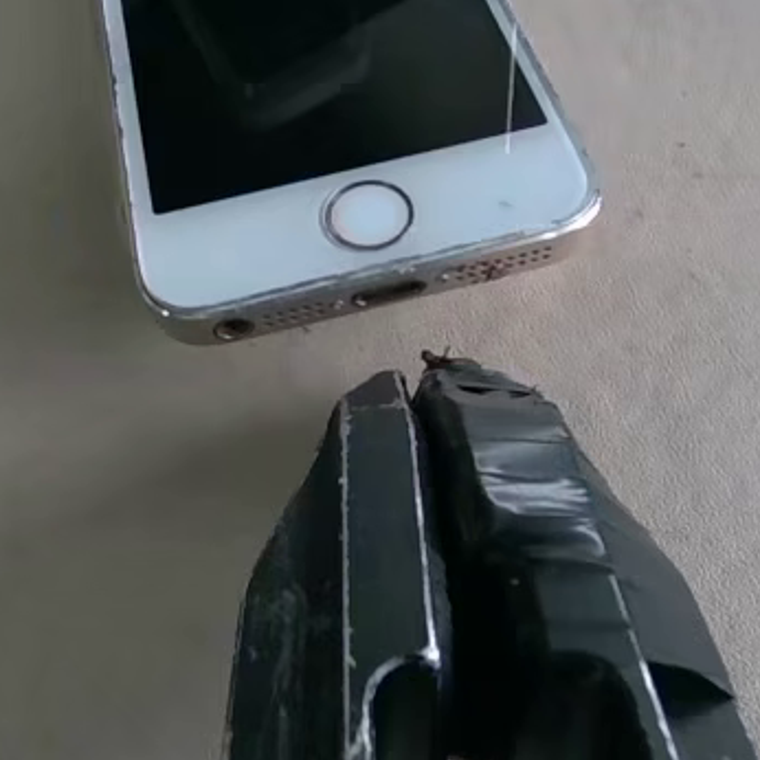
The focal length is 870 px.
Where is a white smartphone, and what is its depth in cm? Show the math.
Position in the image: (348, 141)
Edge pixels: (112, 77), (514, 23)
Size in the image = sqrt((514 - 112)^2 + (77 - 23)^2) = 406 px
Real size: about 5.9 cm
Distance from the camera = focal length * real size / size in the image = 870 * 5.9 / 406 = 12.6 cm
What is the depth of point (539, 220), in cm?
11.0
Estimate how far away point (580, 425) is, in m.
0.110
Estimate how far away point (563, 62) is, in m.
0.138
